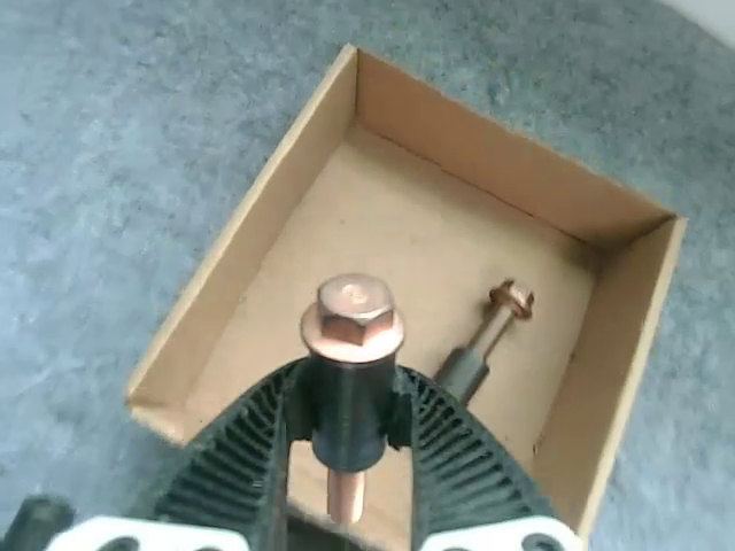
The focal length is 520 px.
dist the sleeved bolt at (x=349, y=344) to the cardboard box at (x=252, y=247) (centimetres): 12.0
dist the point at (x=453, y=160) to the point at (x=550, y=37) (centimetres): 10.4
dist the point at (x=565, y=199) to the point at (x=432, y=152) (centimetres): 6.3
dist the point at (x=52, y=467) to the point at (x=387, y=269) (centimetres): 15.4
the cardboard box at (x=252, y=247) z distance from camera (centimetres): 20.3
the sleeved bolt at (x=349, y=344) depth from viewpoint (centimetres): 9.3
